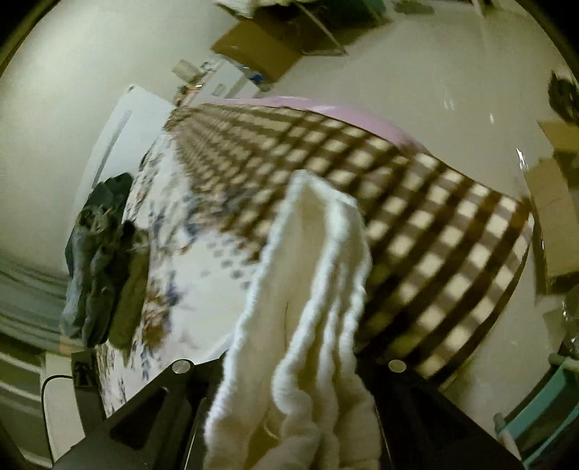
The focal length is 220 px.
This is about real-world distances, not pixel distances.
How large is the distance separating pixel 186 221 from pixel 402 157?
0.438 metres

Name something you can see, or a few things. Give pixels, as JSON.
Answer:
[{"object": "blanket", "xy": [416, 235]}, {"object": "pants", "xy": [308, 325]}]

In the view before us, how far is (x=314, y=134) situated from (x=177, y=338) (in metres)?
0.430

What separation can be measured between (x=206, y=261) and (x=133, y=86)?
2260 mm

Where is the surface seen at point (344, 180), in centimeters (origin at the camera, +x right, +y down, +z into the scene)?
(6.8, -7.9, 26.2)

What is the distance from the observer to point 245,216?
13.29 inches

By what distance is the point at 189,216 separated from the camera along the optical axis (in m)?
0.457

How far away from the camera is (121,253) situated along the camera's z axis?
0.502 metres

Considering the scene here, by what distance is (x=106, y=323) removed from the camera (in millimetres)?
471

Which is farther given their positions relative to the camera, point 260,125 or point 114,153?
point 114,153

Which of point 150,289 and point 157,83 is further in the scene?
point 157,83

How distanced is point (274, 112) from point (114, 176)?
6.926ft

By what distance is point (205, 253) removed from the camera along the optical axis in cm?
37.8

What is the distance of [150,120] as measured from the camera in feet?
5.285

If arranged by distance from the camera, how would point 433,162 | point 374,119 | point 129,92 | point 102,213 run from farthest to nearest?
point 129,92
point 102,213
point 374,119
point 433,162

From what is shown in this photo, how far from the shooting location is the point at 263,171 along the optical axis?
0.344 m

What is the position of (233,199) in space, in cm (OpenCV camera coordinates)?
(-9.5, -7.8, 36.9)

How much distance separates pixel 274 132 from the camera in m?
0.363
